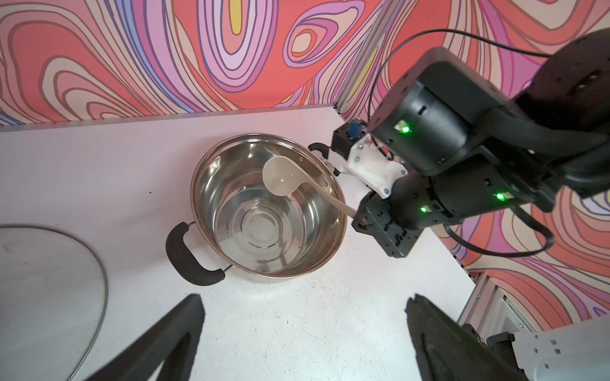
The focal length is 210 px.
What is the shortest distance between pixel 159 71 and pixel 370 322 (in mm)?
655

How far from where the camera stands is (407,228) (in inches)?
9.23

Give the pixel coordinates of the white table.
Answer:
(297, 330)

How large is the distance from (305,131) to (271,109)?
0.135 m

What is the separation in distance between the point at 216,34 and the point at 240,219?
0.383 m

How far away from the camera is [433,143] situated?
15.0cm

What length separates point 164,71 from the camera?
0.461m

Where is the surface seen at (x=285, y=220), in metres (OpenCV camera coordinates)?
(-0.046, 0.069, 0.472)

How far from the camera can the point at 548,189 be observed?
15.5 cm

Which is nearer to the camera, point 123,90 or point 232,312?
point 232,312

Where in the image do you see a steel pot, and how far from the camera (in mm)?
(211, 184), 366 mm

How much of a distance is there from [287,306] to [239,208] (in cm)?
19.8

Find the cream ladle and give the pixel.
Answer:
(280,177)

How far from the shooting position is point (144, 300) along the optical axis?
1.010 ft

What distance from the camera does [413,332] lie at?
0.297 ft

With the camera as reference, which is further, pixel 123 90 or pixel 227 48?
pixel 227 48

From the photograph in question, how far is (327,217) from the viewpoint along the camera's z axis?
426 mm

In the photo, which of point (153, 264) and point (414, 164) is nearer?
point (414, 164)

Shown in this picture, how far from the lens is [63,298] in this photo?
0.278m

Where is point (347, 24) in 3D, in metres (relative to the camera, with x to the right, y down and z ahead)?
(0.125, -0.464, 0.649)
